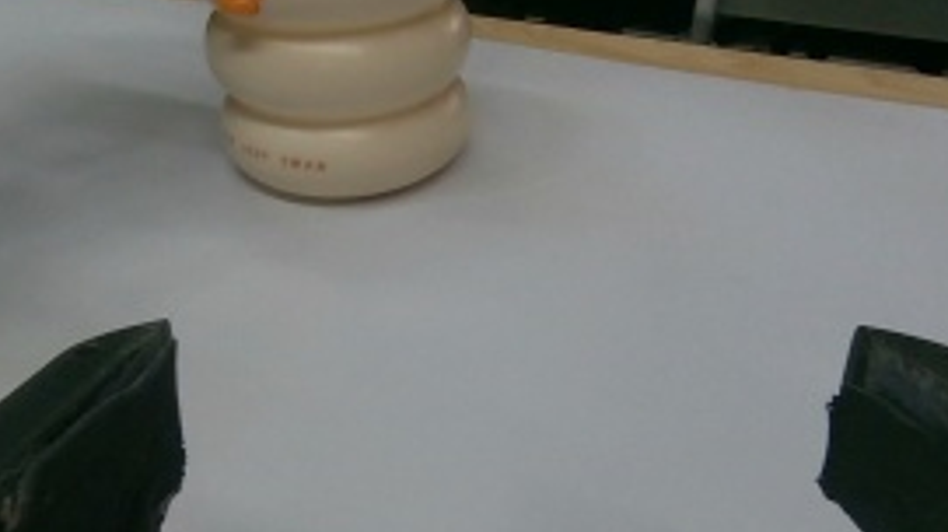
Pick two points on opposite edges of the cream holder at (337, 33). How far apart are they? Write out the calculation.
Actual span ~ 9.5 cm
Opposite edges: (208, 50), (467, 50)
Span in the image = 467 - 208 = 259 px
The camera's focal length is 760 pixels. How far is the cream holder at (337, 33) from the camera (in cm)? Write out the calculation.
Depth = focal length * actual span / span in the image = 760 * 9.5 / 259 = 27.9 cm
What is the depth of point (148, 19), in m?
0.479
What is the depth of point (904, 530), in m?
0.079
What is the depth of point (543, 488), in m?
0.189
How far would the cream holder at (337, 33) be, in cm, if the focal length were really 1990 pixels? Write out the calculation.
Depth = focal length * actual span / span in the image = 1990 * 9.5 / 259 = 73.0 cm
